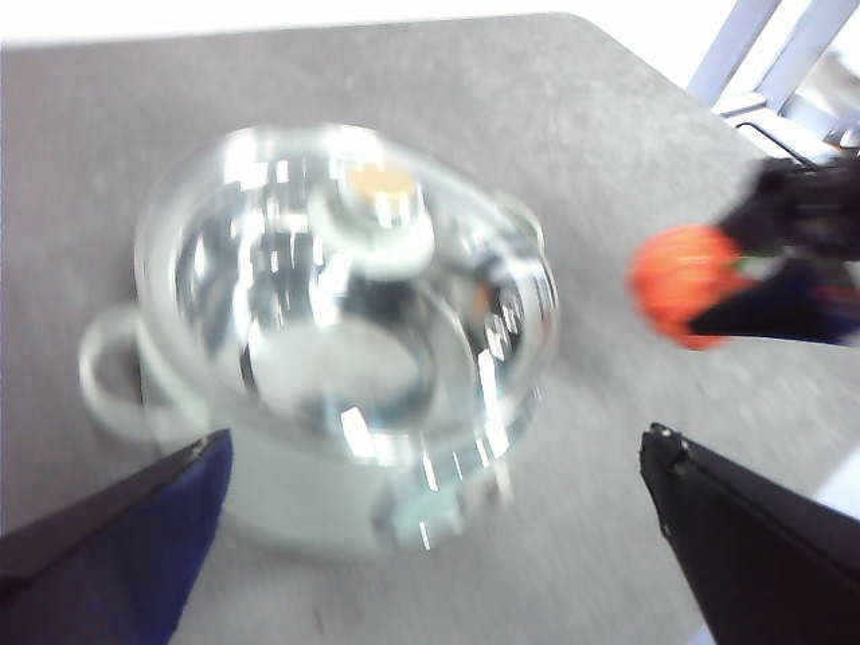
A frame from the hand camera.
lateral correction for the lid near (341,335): left
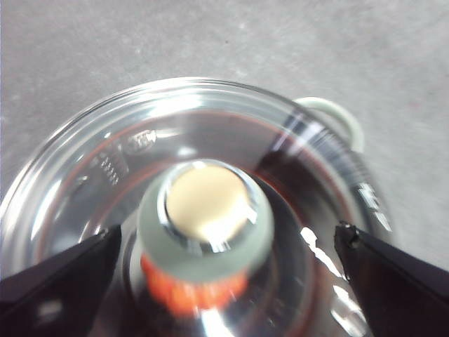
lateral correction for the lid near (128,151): left
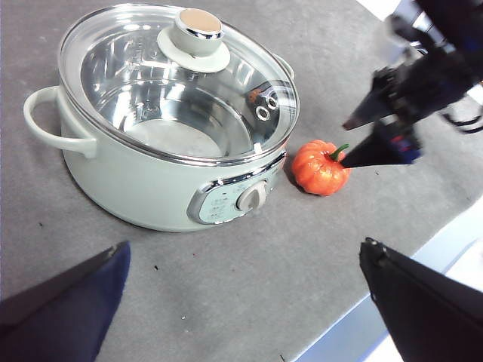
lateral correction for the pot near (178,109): left
